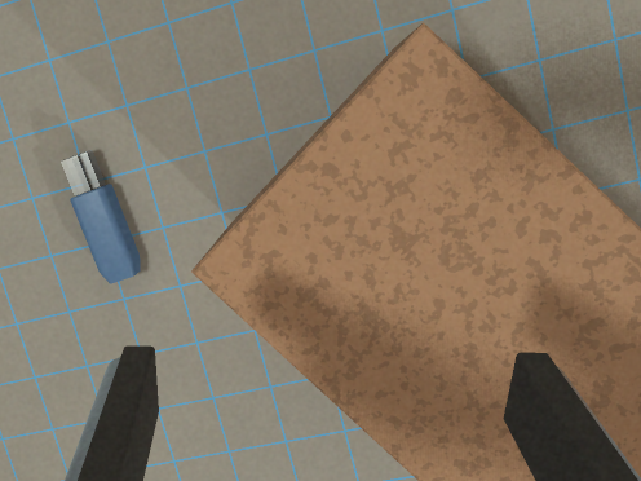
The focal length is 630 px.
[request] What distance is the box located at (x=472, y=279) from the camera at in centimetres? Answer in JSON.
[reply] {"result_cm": 17.4}
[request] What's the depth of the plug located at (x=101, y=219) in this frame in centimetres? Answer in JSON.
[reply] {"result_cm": 23.8}
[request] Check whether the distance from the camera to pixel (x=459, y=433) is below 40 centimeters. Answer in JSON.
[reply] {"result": true}
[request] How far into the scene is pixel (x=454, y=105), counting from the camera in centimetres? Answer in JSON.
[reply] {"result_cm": 16.5}
